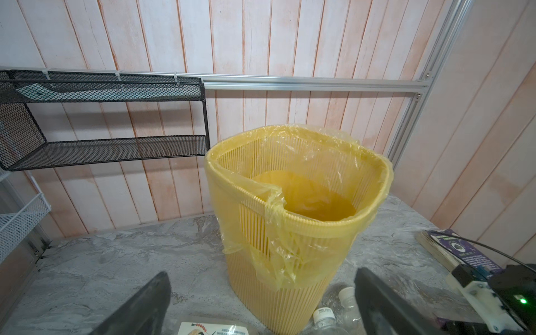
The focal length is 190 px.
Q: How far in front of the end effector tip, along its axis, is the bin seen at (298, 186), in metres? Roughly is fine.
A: ~0.33 m
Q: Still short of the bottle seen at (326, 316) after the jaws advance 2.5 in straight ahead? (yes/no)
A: yes
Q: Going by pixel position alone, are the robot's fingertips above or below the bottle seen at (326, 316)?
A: above
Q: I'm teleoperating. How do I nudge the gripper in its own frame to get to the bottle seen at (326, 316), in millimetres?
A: right 123 mm, down 294 mm and forward 138 mm
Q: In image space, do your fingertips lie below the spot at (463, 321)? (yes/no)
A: no
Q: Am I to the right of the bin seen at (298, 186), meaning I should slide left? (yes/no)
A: no
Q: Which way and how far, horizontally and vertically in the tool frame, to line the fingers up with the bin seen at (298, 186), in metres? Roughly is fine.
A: right 0.09 m and down 0.15 m
